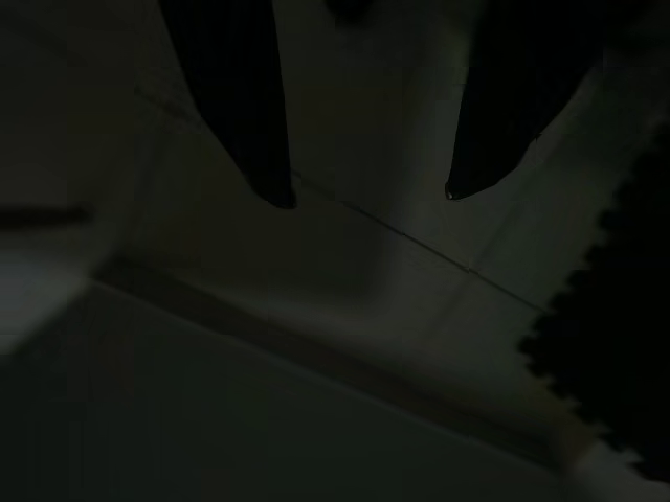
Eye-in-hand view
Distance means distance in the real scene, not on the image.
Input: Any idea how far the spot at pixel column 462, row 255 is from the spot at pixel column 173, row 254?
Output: 54.9 centimetres
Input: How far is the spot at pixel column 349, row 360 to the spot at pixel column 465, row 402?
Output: 26.0 centimetres
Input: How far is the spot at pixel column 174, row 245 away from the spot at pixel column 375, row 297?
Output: 39.7 centimetres
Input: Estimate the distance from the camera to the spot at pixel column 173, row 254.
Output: 79.9 centimetres
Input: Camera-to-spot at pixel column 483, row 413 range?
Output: 84.9 centimetres
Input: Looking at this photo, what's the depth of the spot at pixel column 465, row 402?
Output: 84.3 centimetres
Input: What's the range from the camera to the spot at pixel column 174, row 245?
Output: 79.2 centimetres
